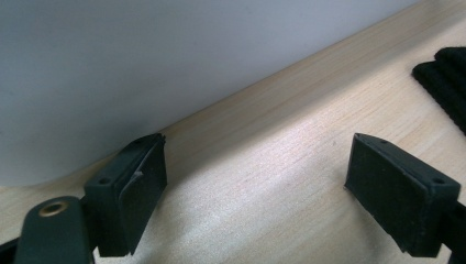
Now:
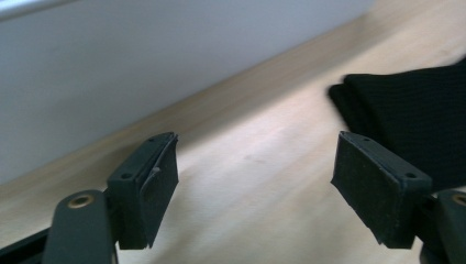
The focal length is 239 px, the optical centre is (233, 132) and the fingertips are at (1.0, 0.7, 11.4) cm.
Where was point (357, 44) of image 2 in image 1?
[439, 21]
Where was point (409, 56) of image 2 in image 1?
out of view
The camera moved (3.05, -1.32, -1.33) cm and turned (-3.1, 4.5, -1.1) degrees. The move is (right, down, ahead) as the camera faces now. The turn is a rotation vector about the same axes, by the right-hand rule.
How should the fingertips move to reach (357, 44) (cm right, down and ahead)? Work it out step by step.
In image 1: (439, 21)
Lens distortion: small
With the camera's turn undone = (439, 21) rotated by (3.1, -4.5, 1.1) degrees = (415, 16)
Disparity in x = 415 - 357 = 58 px
Pixels from centre = 415 - 233 = 182 px
Depth = (focal length × move right - pixels from centre × move ahead) / disparity = (239 × 3.05 - 182 × (-1.33)) / 58 = (728.95 - (-242.06)) / 58 = 971.01 / 58 = 16.7 cm
Right of the camera = (x - centre x) × depth / focal length = (357 - 233) × 16.7 / 239 = 8.7 cm
Down from the camera = (y - centre y) × depth / focal length = (44 - 132) × 16.7 / 239 = -6.1 cm
Offset = (right, down, depth) - fingertips = (8.7, -6.1, 16.7) - (1.0, 0.7, 11.4) = (7.7, -6.8, 5.3) cm
Between the fingers? no
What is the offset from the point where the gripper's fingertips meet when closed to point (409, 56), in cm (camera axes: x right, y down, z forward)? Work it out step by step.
In image 1: out of view, so can't triangulate
Depth ≈ 17.2 cm
Right of the camera = (x - centre x) × depth / focal length = (409 - 233) × 17.2 / 239 = 12.7 cm
Down from the camera = (y - centre y) × depth / focal length = (56 - 132) × 17.2 / 239 = -5.5 cm
Offset = (right, down, depth) - fingertips = (12.7, -5.5, 17.2) - (1.0, 0.7, 11.4) = (11.7, -6.2, 5.8) cm
Between the fingers? no
